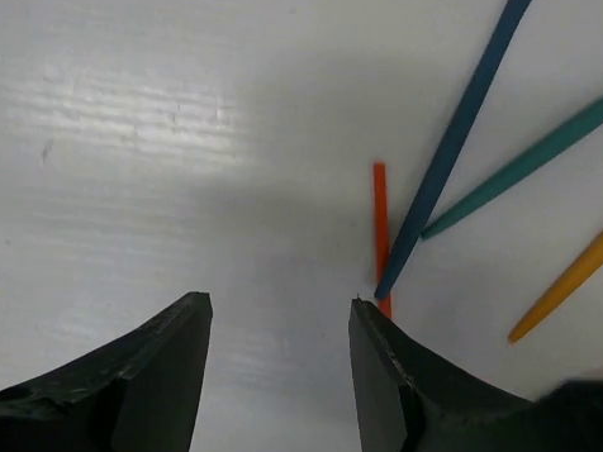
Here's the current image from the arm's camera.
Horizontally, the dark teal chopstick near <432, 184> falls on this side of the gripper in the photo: right
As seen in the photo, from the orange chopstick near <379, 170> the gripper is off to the left.
